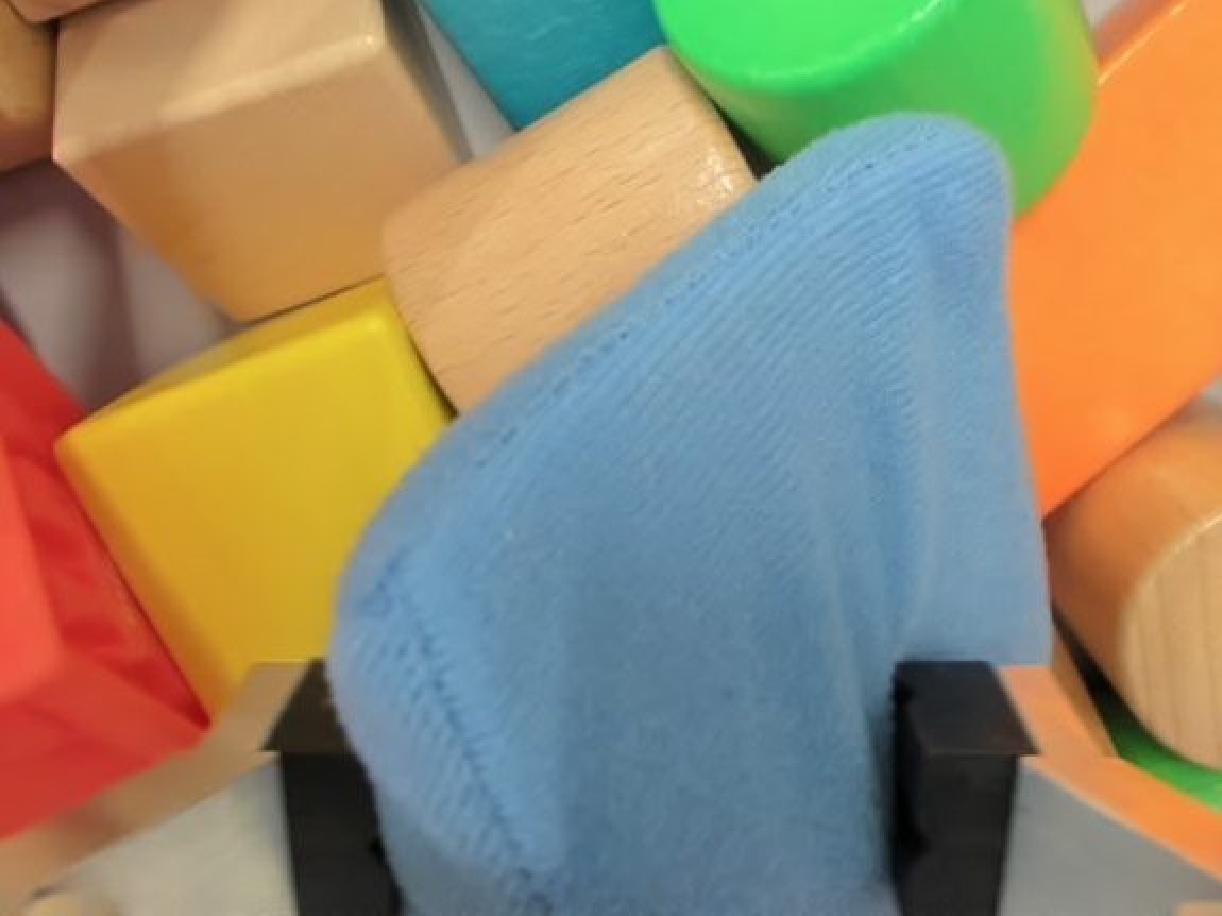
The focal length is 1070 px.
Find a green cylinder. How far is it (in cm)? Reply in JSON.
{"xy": [819, 13], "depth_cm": 11.1}
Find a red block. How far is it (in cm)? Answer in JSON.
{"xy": [96, 702], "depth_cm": 11.1}
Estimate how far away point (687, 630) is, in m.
0.087
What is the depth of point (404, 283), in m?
0.129
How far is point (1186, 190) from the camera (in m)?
0.146
